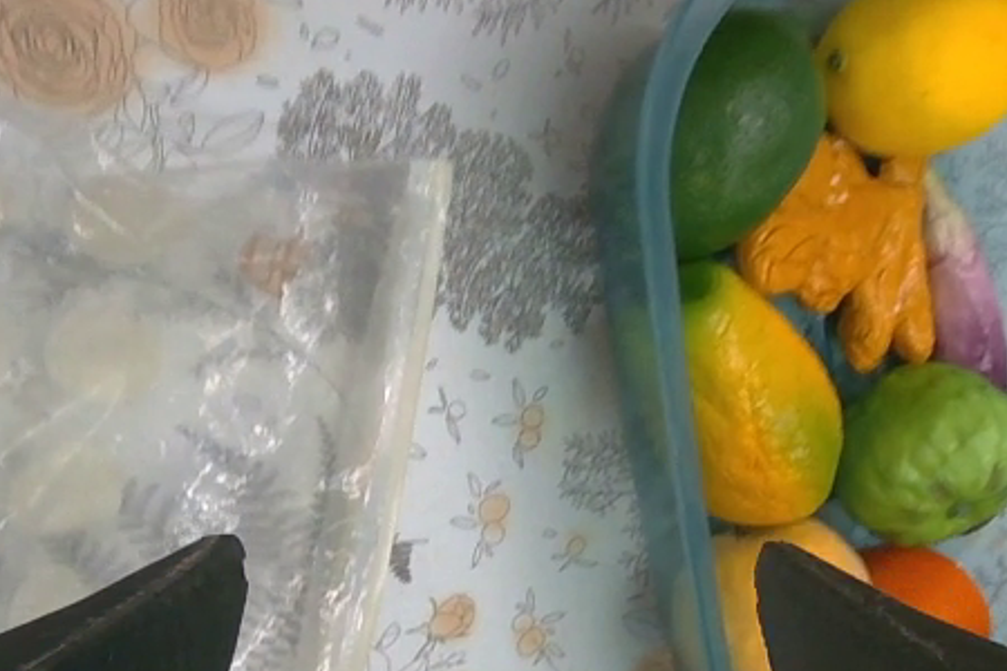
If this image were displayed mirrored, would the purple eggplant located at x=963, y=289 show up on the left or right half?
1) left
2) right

1) left

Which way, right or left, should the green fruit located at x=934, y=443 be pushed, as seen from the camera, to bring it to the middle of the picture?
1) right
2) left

2) left

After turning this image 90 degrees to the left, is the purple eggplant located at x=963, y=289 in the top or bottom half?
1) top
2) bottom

1) top

